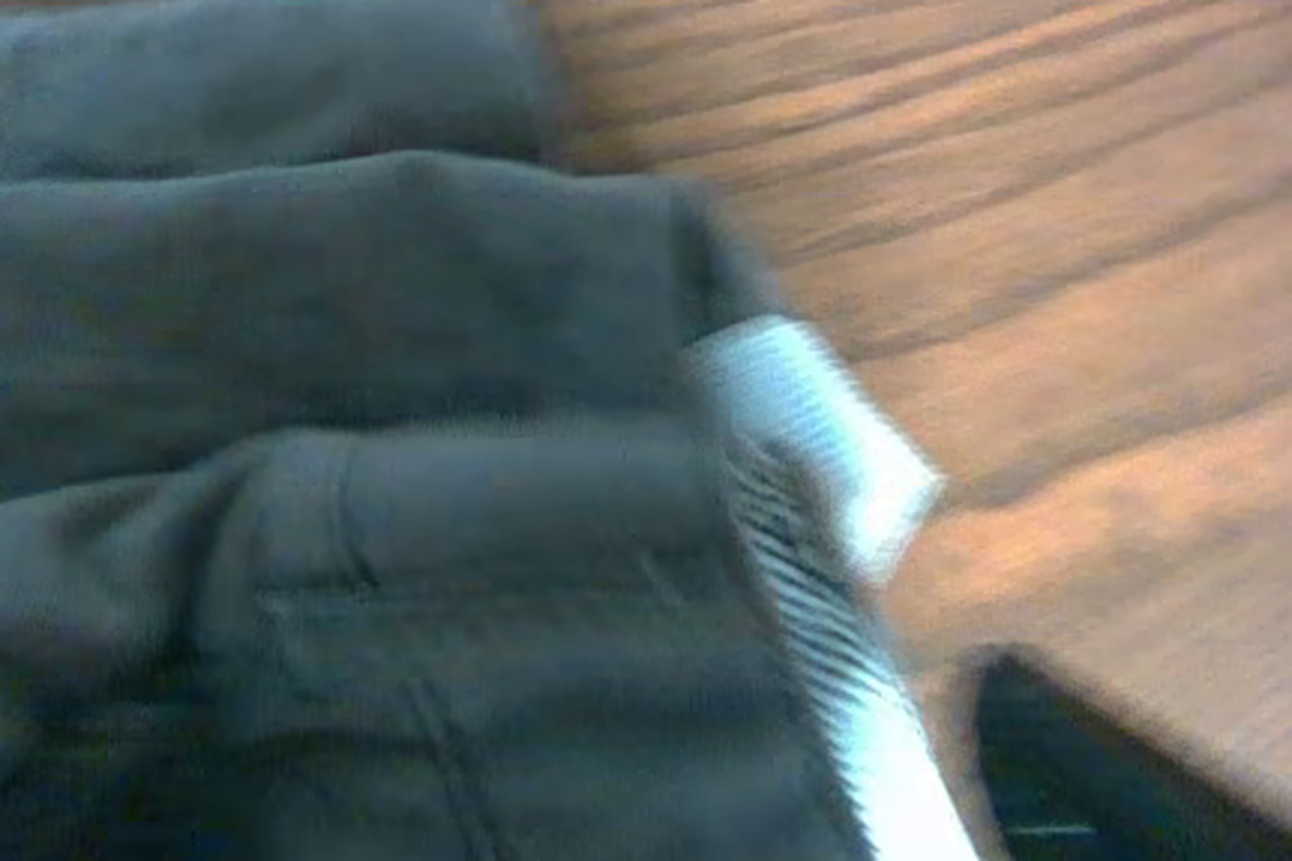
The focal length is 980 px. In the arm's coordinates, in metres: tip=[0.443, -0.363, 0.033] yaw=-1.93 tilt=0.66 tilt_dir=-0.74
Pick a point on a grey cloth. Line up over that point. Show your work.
Grey cloth: at (190, 565)
Going straight down, the gripper lands at: (585, 700)
Offset right in the picture ≈ -0.037 m
Offset up in the picture ≈ 0.013 m
Picture right, in the arm's axes = (cos(yaw), sin(yaw)) = (cos(-1.93), sin(-1.93)) = (-0.352, -0.936)
Picture up, in the arm's axes = (-sin(yaw), cos(yaw)) = (0.936, -0.352)
Move = offset right × picture right + offset up × picture up = -0.037 × (-0.352, -0.936) + 0.013 × (0.936, -0.352) = (0.025, 0.030) m
Goal = tip + move = (0.443, -0.363) + (0.025, 0.030) = (0.468, -0.333) m
Length of the move = √(0.025² + 0.030²) = 0.039 m
Lined up before the move (within 0.02 m)? 0.039 ≥ 0.02, so no
